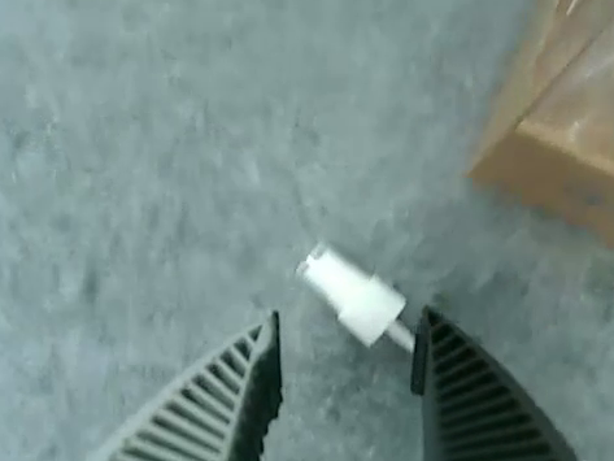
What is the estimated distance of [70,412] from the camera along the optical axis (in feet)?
0.708

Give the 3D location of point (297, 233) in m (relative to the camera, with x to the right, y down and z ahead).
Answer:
(-0.004, 0.001, 0.241)

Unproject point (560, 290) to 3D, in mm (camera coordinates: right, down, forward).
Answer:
(106, 25, 239)

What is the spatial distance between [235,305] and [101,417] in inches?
2.45

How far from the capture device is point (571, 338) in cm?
23.4

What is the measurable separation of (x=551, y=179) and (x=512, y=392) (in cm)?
15.5

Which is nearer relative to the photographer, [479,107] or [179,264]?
[179,264]

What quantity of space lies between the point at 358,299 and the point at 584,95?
14.6 centimetres

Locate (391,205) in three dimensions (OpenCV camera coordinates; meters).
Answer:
(0.036, -0.010, 0.247)

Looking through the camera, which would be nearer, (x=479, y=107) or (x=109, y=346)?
(x=109, y=346)

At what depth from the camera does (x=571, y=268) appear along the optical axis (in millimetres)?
242

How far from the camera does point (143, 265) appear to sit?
0.234m

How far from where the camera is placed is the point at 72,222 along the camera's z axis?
23.8cm

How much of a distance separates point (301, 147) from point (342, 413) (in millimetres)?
112

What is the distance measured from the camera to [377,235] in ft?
0.795

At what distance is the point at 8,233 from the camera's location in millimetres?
235

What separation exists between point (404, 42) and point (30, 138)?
0.166 m

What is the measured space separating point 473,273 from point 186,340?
0.389ft

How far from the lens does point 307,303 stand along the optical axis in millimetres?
233

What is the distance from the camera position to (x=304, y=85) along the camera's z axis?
0.863 ft
